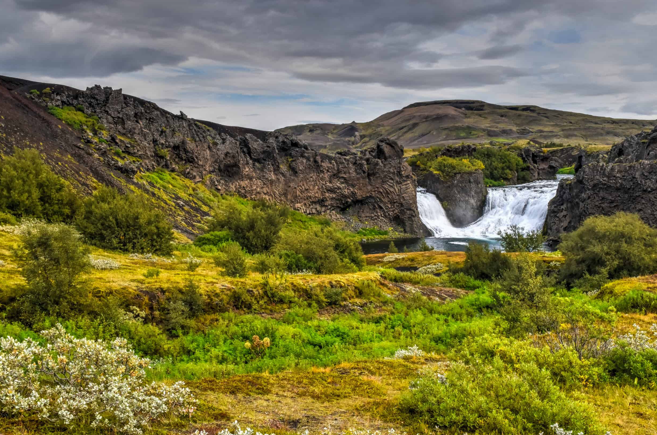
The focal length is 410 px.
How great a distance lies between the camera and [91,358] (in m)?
5.26

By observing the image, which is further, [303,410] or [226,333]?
[226,333]

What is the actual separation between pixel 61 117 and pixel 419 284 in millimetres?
49128

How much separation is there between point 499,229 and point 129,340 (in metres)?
74.0

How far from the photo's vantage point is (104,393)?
15.6ft

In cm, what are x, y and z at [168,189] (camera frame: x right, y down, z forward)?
(-2051, -353, 5221)

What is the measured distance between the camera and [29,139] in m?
40.3

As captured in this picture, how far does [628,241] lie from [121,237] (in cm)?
2997

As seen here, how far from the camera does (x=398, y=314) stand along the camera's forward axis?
15.6 meters

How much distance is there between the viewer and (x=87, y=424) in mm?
4725

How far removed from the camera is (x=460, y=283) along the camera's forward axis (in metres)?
26.8

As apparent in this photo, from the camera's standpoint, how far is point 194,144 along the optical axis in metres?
65.8

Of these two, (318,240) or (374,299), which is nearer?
(374,299)

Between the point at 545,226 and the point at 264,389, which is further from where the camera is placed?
the point at 545,226

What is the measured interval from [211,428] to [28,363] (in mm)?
2332

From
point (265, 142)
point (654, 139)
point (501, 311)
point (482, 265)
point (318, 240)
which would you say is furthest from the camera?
point (265, 142)

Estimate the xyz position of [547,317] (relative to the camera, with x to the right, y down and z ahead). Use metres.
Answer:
(5.57, 2.55, 10.25)

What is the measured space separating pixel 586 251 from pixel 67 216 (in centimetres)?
3167

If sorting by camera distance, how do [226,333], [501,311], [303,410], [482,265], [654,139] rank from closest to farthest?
[303,410] → [226,333] → [501,311] → [482,265] → [654,139]

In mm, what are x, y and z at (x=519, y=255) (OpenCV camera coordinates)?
(12499, 2491, 26392)

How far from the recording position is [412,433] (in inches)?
221

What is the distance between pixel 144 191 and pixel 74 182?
28.7ft

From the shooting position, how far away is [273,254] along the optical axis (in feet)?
73.4
